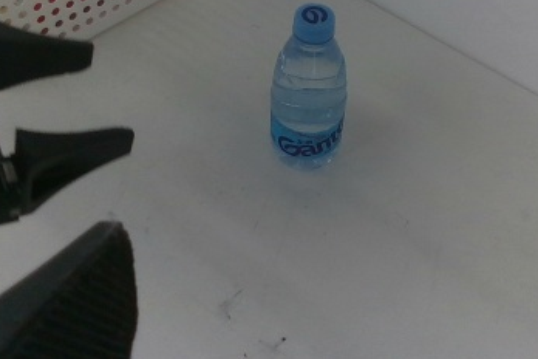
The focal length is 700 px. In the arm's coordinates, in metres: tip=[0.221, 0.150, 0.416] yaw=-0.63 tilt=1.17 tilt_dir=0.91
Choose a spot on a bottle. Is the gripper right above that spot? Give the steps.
Bottle: pixel (309, 104)
Going straight down, the gripper lands: below the image
Offset right in the image ≈ 0.015 m
Offset up in the image ≈ 0.338 m
Image right, in the arm's axes = (cos(yaw), sin(yaw)) = (cos(-0.63), sin(-0.63)) = (0.808, -0.589)
Image up, in the arm's axes = (-sin(yaw), cos(yaw)) = (0.589, 0.808)
Move = offset right × image right + offset up × image up = 0.015 × (0.808, -0.589) + 0.338 × (0.589, 0.808) = (0.211, 0.264) m
Goal = tip + move = (0.221, 0.150) + (0.211, 0.264) = (0.432, 0.414) m
Distance to move = √(0.211² + 0.264²) = 0.338 m
Lined up (within 0.02 m)? 0.338 ≥ 0.02, so no
